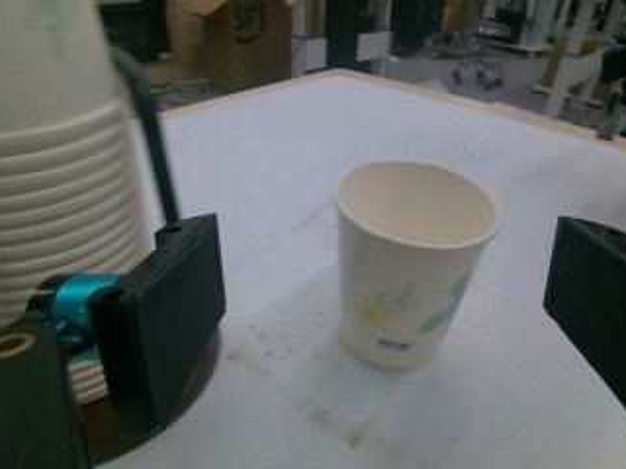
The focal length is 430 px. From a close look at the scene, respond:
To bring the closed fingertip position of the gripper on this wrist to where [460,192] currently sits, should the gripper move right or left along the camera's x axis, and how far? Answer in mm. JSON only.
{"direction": "right", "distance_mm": 51}

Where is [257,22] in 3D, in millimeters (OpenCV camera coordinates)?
(-316, -1225, 2475)

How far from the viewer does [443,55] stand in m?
3.761

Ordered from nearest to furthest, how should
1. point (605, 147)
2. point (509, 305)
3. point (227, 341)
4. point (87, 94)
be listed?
point (87, 94), point (227, 341), point (509, 305), point (605, 147)

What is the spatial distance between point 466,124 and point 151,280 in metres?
0.501

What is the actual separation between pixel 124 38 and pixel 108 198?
109.72 inches

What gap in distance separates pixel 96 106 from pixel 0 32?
2.9 cm

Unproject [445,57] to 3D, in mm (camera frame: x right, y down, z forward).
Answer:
(1200, -1605, 3753)

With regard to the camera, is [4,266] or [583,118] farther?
[583,118]

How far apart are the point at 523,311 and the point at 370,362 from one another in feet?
0.334

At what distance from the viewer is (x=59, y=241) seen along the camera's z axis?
13.6 centimetres

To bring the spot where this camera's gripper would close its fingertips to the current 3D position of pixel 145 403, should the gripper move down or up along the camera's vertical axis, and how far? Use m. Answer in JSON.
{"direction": "down", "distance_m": 0.020}

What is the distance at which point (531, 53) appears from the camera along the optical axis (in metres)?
4.080

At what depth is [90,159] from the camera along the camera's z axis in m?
0.131

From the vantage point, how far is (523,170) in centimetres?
39.7

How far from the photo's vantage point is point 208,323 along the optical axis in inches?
3.66

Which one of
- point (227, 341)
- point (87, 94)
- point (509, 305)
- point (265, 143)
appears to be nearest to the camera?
point (87, 94)

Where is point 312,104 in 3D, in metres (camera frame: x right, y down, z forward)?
(0.000, -0.163, 0.533)

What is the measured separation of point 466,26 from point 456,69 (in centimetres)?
78.8

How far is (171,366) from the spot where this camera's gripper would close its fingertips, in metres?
0.059

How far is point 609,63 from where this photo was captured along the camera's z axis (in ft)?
1.151

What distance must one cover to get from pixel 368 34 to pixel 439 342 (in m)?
2.648

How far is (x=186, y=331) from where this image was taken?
0.271 feet

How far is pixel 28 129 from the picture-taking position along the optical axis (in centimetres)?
11.6

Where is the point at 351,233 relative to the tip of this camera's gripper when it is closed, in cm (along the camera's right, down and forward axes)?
(-0.3, -0.8, 5.7)

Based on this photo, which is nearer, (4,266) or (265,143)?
(4,266)

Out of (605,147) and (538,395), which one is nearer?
(538,395)
